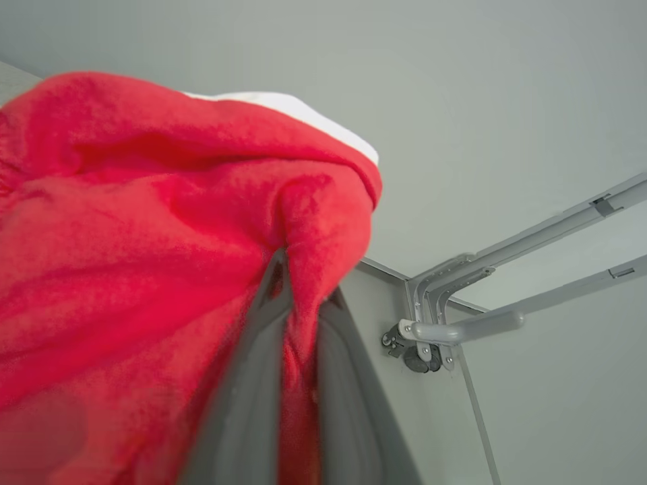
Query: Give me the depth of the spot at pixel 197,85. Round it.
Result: 47 cm
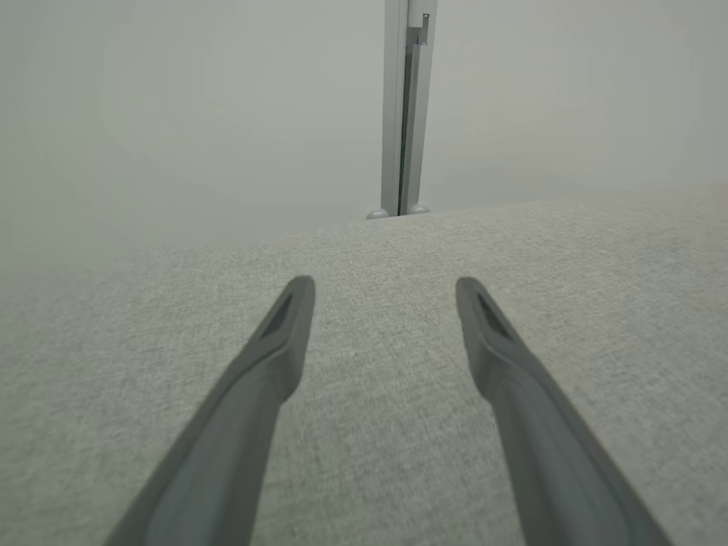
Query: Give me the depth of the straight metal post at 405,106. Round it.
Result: 52 cm
